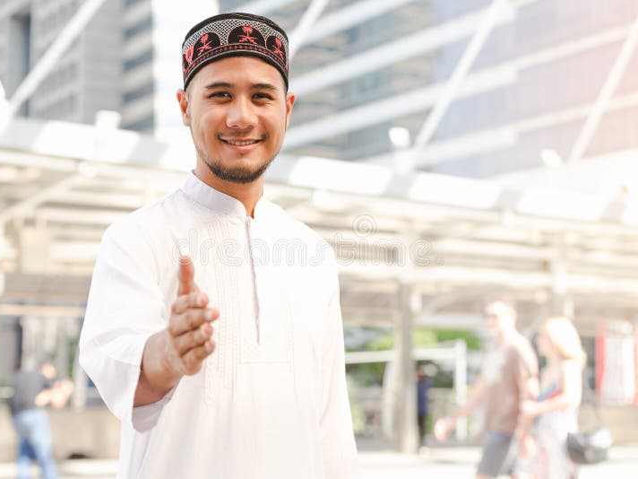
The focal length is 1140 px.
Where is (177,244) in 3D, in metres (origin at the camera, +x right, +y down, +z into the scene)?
(-0.26, 0.01, 2.07)

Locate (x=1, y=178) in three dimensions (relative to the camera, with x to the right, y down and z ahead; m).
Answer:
(-3.52, -0.67, 12.63)

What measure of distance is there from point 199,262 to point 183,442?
32cm

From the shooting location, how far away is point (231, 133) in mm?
2006

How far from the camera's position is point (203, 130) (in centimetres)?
201

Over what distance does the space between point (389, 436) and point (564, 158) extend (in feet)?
168

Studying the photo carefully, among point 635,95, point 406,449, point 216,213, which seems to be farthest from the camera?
point 635,95

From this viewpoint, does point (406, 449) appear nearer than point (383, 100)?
Yes

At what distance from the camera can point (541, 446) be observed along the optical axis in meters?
7.11

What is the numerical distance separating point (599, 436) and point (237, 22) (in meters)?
5.56

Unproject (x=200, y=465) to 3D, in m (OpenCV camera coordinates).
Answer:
(-0.21, 0.39, 1.98)

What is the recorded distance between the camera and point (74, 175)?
11555 mm

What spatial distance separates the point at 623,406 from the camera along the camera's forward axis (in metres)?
22.5

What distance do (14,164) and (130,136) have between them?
112cm

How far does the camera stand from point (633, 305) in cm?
2544

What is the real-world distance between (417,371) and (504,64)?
53.2 meters

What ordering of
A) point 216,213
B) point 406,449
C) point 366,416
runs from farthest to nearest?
point 366,416, point 406,449, point 216,213

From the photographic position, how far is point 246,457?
2.01 meters

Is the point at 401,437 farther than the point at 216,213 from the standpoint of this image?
Yes

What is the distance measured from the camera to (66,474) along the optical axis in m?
14.0

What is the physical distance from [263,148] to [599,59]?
66.1 m

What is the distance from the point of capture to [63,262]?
1637 cm
